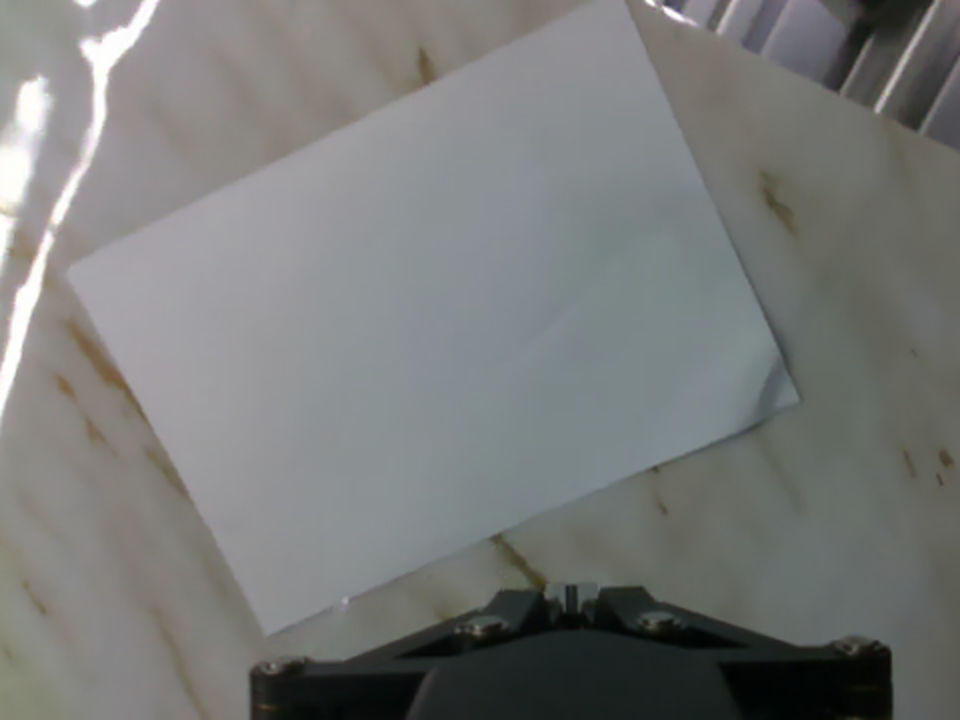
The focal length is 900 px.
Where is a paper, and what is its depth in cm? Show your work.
Pixel: (433, 331)
Endpoints: (177, 463), (707, 195)
Apparent span = sqrt((707 - 177)**2 + (463 - 195)**2) = 594 px
Physical span ~ 29.4 cm
Depth = focal length * physical span / apparent span = 900 * 29.4 / 594 = 44.5 cm
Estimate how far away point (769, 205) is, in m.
0.417
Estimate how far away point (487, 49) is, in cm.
41.3
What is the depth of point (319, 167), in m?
0.426
